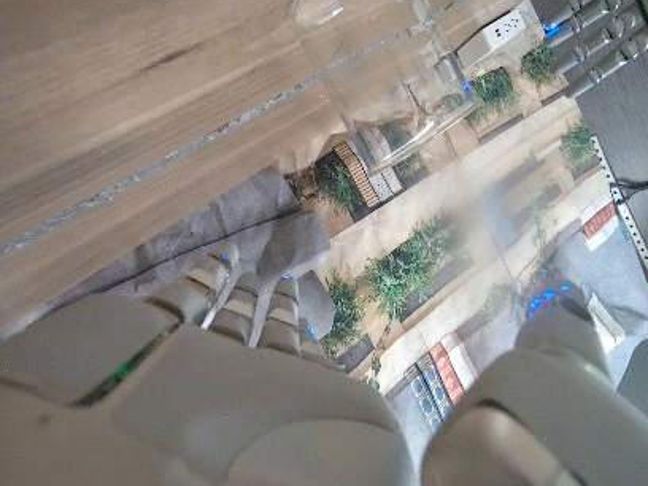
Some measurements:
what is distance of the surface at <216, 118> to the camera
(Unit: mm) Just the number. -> 264
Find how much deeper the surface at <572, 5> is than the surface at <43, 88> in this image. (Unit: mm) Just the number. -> 234
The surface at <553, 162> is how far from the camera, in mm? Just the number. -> 910
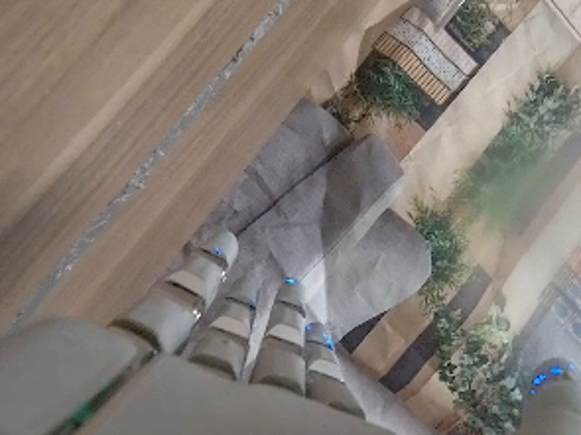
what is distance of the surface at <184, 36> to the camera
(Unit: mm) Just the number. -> 227
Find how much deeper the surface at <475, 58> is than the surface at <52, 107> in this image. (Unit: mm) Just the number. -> 457
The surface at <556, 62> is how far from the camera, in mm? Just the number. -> 644
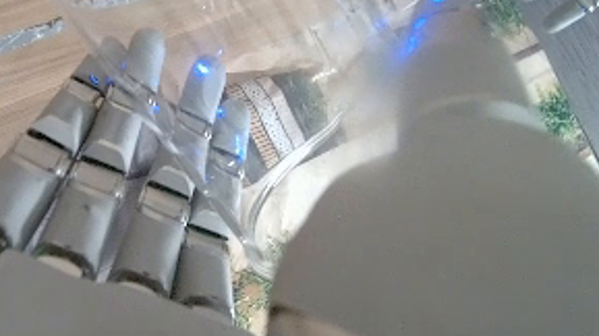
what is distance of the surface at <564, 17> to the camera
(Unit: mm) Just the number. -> 417
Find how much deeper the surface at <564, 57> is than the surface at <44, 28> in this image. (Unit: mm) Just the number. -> 1837
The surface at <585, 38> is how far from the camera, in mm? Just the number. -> 2015
